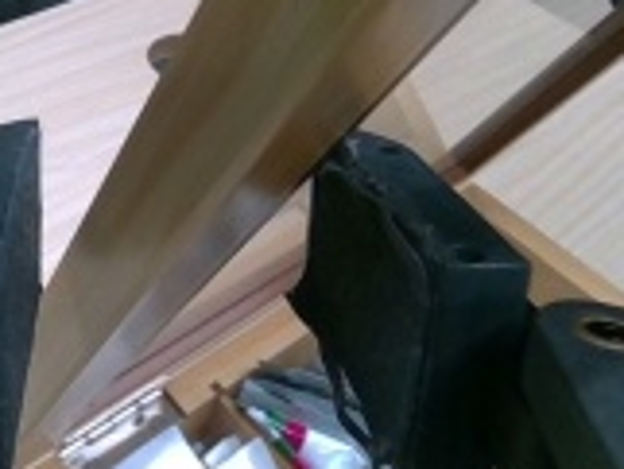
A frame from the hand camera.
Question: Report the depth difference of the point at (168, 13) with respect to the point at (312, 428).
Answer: Measured from the camera, the point at (168, 13) sits behind the point at (312, 428) by 25.2 centimeters.

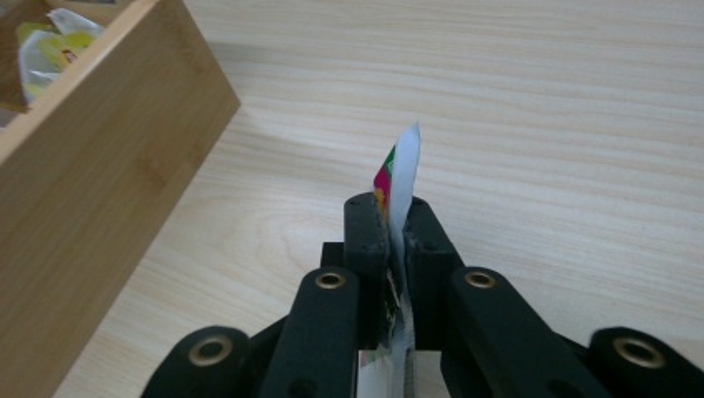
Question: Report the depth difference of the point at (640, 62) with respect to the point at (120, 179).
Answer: Measured from the camera, the point at (640, 62) sits behind the point at (120, 179) by 3.2 centimeters.

